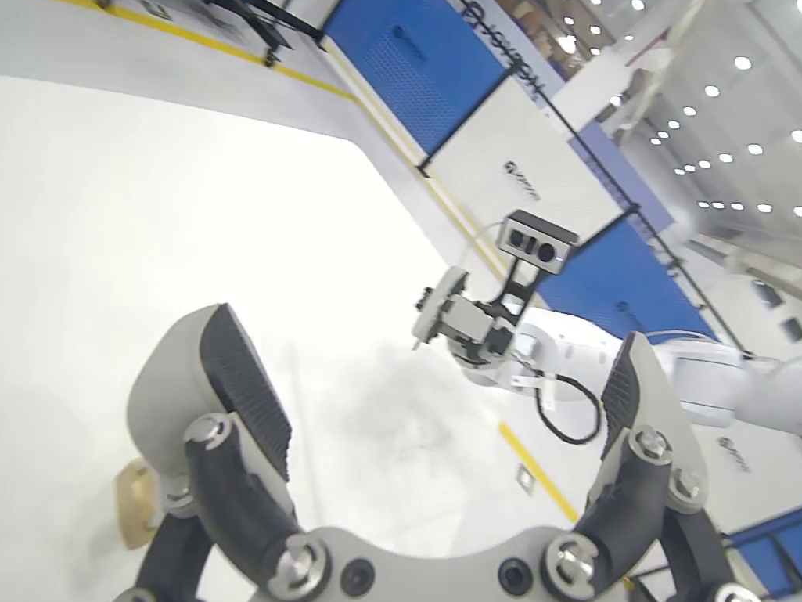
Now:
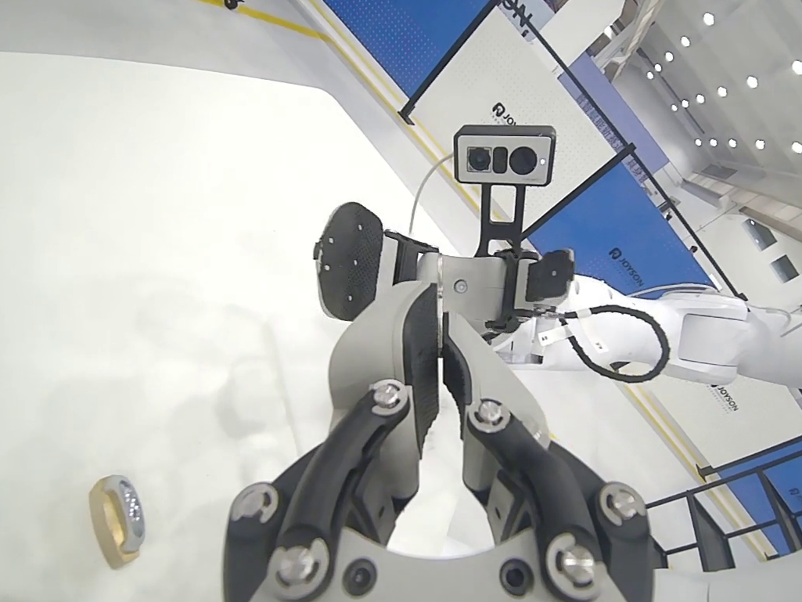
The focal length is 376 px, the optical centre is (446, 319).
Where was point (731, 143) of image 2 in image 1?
[736, 206]
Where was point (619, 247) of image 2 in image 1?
[625, 301]
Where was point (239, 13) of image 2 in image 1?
[276, 71]
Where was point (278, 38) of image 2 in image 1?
[310, 95]
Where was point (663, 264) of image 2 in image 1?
[667, 317]
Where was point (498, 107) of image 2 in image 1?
[510, 165]
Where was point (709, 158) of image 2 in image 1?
[714, 220]
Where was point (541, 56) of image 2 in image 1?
[551, 122]
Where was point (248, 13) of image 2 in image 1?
[284, 72]
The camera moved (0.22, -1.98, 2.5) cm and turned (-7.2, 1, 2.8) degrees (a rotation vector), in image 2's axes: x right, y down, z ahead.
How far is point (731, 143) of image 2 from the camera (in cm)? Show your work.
Same point in image 1: (736, 206)
Lens distortion: too large to triangulate
Depth ≈ 553.7 cm
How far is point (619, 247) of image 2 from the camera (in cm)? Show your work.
Same point in image 1: (625, 301)
Lens distortion: small
Corrected for the turn = (625, 301) rotated by (7.2, -1, -2.8) degrees = (617, 245)
Parallax in x = 617 - 619 = -2 px, too small to triangulate
Depth ≈ 294.8 cm
